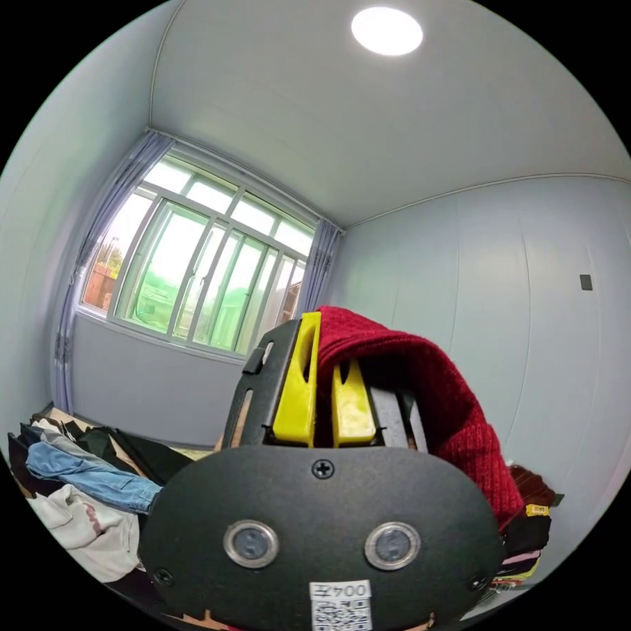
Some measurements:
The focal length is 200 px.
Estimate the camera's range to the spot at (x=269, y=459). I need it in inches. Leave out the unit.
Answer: 1.9
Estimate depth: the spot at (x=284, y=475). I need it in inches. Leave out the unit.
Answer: 1.7
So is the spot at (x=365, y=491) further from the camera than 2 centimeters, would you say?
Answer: Yes
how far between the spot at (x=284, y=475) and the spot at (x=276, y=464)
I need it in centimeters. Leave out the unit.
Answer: 0.4
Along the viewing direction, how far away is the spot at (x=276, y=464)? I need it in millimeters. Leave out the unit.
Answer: 47
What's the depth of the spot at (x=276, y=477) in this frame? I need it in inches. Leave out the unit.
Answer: 1.7
